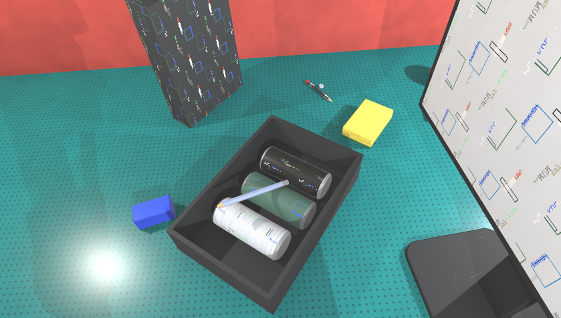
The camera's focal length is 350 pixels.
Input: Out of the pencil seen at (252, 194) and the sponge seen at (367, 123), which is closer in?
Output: the pencil
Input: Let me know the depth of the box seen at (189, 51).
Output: 26.7 in
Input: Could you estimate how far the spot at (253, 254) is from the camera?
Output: 23.4 in
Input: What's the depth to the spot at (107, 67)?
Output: 37.0 in
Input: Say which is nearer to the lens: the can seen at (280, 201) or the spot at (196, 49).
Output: the can seen at (280, 201)
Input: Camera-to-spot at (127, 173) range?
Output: 28.3 in
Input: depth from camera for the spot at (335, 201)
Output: 23.1 in
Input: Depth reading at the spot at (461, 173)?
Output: 20.4 in
